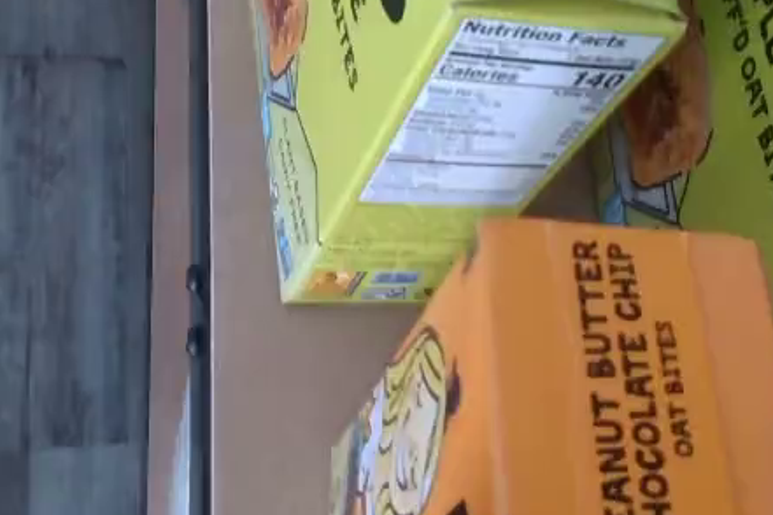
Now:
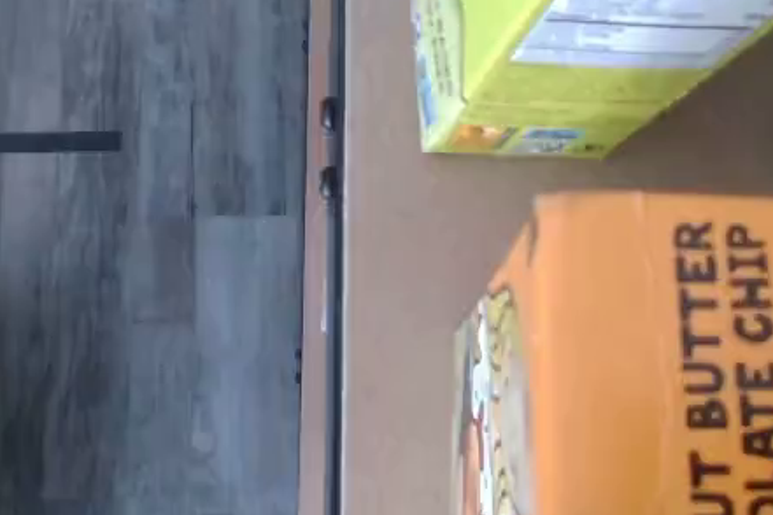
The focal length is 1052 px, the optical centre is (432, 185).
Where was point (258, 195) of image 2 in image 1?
[97, 423]
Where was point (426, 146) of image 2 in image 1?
[286, 297]
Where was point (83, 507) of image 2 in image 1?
out of view
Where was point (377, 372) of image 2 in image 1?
[247, 505]
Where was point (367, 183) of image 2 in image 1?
[233, 333]
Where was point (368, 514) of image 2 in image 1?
out of view
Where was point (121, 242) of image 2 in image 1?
out of view
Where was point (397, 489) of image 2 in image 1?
out of view
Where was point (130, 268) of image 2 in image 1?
out of view
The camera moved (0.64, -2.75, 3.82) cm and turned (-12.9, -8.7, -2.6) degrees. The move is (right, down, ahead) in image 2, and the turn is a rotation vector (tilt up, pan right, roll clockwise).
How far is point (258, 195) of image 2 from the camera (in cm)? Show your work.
Match in image 1: (97, 423)
Lens distortion: small
Corrected for the turn = (97, 423) rotated by (12.9, 8.7, 2.6) degrees = (268, 167)
Parallax in y = 167 - 195 = -28 px
Pixels from centre = 167 - 185 = -18 px
Depth = (focal length * move down - pixels from centre * move ahead) / parallax = (1052 * (-2.75) - (-18) * 3.82) / (-28) = (-2893 - (-68.76)) / (-28) = -2824.24 / (-28) = 100.9 cm
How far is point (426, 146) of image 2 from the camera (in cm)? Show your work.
Match in image 1: (286, 297)
Lens distortion: small
Corrected for the turn = (286, 297) rotated by (12.9, 8.7, 2.6) degrees = (448, 56)
Parallax in y = 56 - 146 = -90 px
Pixels from centre = 56 - 185 = -129 px
Depth = (focal length * move down - pixels from centre * move ahead) / parallax = (1052 * (-2.75) - (-129) * 3.82) / (-90) = (-2893 - (-492.78)) / (-90) = -2400.22 / (-90) = 26.7 cm
